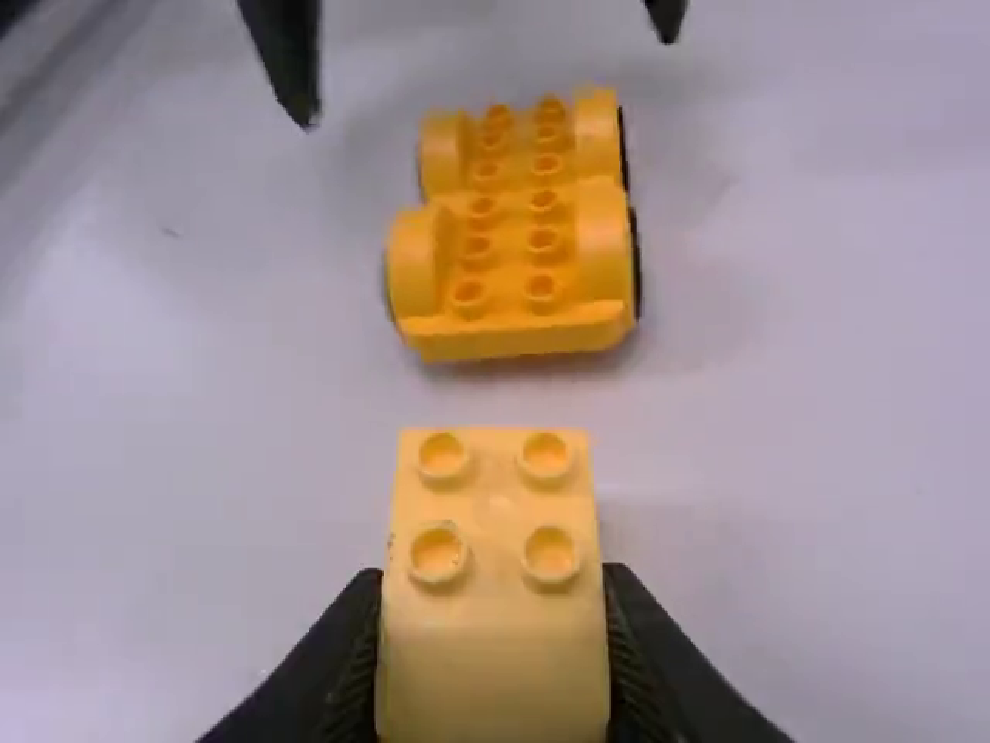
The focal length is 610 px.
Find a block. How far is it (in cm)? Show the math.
Position in the image: (492, 653)
Opposite edges: (382, 585), (602, 585)
Size in pixels = 602 - 382 = 220 px
Actual size ≈ 3.1 cm
Distance = focal length * actual size / size in pixels = 610 * 3.1 / 220 = 8.6 cm
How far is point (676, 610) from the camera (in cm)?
11.1
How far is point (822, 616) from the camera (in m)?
0.105
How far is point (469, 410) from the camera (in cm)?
15.0
